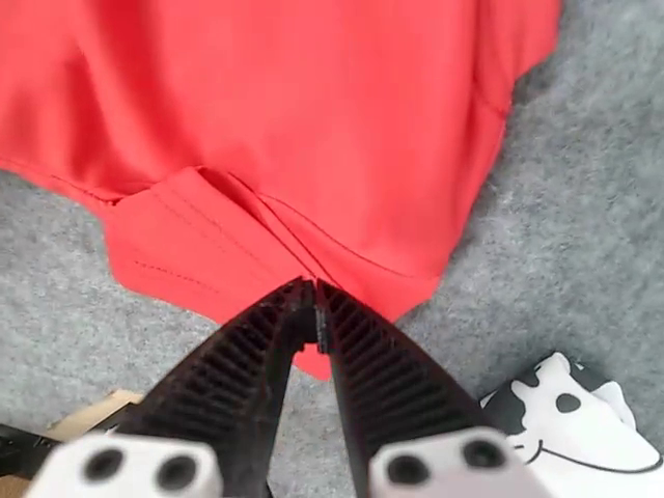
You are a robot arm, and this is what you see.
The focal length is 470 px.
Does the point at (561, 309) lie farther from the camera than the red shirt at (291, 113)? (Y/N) Y
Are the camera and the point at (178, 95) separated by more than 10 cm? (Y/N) Y
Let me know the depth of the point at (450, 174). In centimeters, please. The depth is 16.2 cm.
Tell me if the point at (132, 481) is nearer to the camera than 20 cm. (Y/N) Y
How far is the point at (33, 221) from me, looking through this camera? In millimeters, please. It's 200 mm away.
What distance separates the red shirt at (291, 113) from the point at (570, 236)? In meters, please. ~0.116 m
